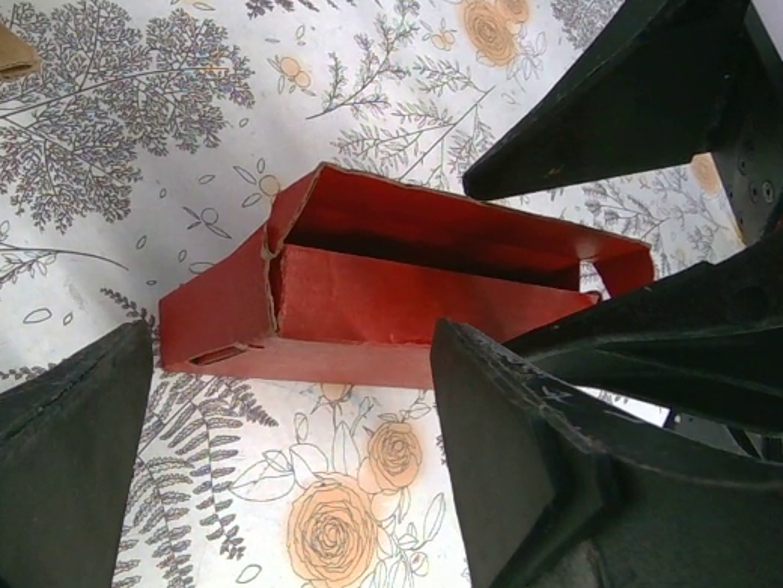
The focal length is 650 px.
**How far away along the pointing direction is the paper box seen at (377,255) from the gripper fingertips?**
Around 4.1 centimeters forward.

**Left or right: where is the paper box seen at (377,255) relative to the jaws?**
Right, that's it.

